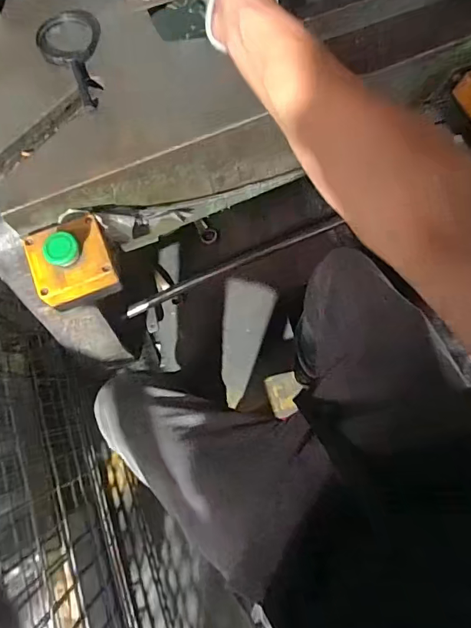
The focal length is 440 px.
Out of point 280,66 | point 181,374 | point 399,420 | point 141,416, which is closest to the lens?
point 280,66

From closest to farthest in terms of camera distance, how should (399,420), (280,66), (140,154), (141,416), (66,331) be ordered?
(280,66) → (140,154) → (399,420) → (141,416) → (66,331)

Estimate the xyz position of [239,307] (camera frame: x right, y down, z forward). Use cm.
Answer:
(0.8, -2.5, 118.1)

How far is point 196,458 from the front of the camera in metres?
0.585

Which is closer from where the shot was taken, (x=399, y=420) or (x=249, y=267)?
(x=399, y=420)

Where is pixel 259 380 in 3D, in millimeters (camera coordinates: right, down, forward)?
(56, 159, 1148)

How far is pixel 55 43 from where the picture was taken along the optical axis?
43.6 centimetres

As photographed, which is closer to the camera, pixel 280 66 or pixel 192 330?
pixel 280 66

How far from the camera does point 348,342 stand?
63.8cm

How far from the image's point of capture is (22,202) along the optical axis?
1.354 ft

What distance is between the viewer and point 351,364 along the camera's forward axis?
24.56 inches

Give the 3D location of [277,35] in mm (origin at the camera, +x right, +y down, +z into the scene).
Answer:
(31, -208, 305)

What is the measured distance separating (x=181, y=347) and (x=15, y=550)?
0.561 m

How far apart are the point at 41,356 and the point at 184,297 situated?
0.377 m

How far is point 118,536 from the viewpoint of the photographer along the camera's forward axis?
1052mm

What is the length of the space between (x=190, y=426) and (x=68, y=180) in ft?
1.154

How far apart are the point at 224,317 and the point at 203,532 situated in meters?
0.663

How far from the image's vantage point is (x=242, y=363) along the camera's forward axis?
45.30 inches

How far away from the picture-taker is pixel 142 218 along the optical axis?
51.4 cm

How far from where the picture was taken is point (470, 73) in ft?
1.673

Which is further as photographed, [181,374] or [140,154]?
[181,374]

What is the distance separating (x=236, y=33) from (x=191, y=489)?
507 mm

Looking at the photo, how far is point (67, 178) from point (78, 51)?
0.144 m
